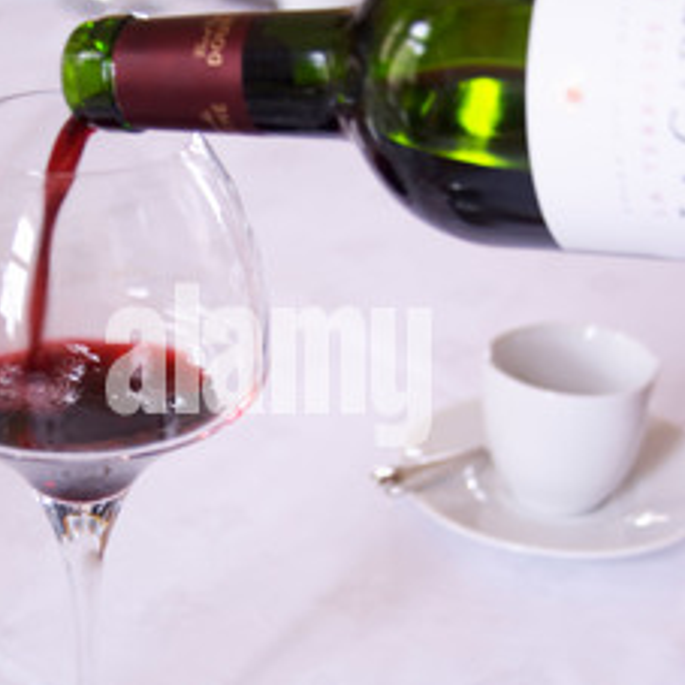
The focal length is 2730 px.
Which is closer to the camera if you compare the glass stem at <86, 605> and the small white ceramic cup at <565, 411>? The glass stem
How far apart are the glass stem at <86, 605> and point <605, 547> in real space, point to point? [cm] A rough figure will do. 20 centimeters
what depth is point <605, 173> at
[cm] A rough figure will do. 74 centimeters
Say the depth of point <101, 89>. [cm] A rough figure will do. 77 centimeters
